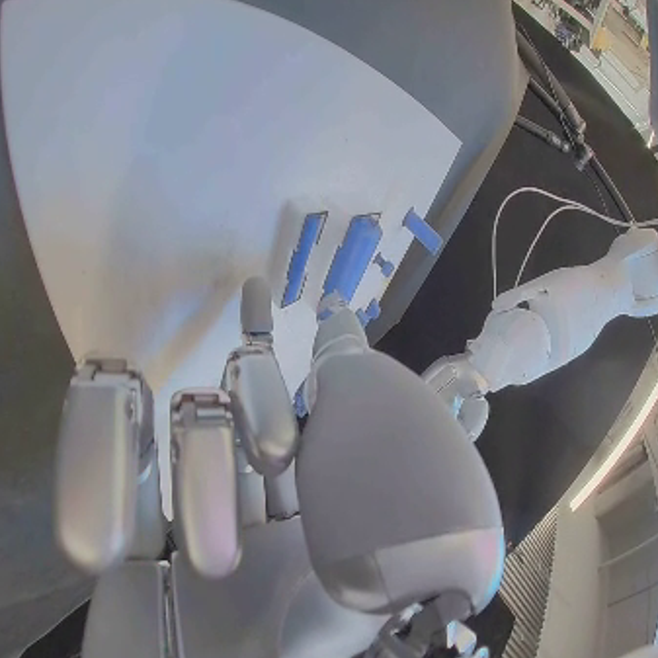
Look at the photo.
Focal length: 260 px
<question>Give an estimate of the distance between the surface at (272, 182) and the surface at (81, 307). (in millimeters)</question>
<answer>~90 millimeters.</answer>
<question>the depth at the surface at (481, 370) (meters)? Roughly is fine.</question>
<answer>~0.36 meters.</answer>
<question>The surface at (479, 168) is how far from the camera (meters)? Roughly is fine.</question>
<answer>~0.46 meters.</answer>
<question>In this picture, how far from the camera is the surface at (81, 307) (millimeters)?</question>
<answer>~68 millimeters.</answer>
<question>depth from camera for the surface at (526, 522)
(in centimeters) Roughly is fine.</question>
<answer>~83 centimeters.</answer>
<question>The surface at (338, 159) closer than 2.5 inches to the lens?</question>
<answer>No.</answer>
